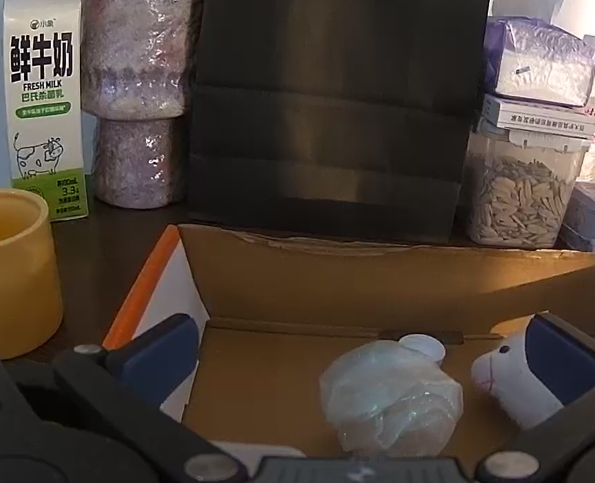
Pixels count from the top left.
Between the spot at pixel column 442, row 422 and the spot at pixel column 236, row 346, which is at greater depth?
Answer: spot at pixel column 236, row 346
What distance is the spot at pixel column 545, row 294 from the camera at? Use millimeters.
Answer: 325
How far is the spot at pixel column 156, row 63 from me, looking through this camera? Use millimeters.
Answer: 432
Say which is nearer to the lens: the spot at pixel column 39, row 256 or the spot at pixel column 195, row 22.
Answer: spot at pixel column 39, row 256
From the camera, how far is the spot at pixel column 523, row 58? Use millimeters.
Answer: 388
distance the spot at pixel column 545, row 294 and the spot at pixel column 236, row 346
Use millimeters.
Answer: 210
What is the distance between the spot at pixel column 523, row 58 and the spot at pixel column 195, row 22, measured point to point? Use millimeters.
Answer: 301
